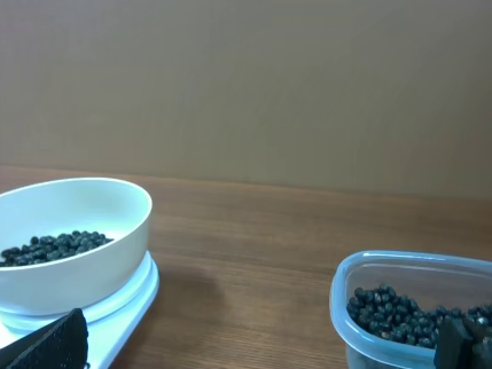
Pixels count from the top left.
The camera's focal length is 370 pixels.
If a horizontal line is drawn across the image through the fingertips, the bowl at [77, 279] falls above it.
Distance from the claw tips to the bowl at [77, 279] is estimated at 24 cm.
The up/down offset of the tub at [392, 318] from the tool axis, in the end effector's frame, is 15 cm down.
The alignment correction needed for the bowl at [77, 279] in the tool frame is 15 cm to the left and 10 cm down.
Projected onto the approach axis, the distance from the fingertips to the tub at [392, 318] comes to 17 cm.
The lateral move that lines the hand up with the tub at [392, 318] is 10 cm to the right.
